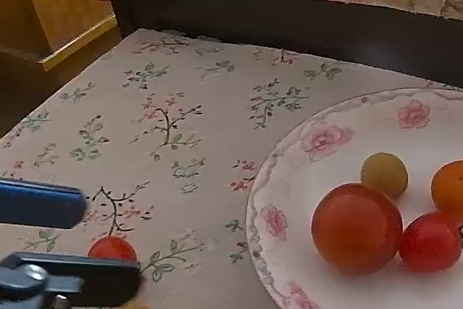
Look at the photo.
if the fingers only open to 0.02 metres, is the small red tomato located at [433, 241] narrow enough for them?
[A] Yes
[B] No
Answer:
B
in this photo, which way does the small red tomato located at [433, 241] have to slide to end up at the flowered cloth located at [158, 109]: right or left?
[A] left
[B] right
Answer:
A
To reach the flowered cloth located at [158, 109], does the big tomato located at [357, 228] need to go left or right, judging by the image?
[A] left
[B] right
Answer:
A
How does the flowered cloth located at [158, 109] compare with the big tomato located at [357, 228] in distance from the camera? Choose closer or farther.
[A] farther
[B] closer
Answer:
A
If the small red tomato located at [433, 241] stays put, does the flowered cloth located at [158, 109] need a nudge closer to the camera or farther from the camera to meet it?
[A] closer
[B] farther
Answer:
A
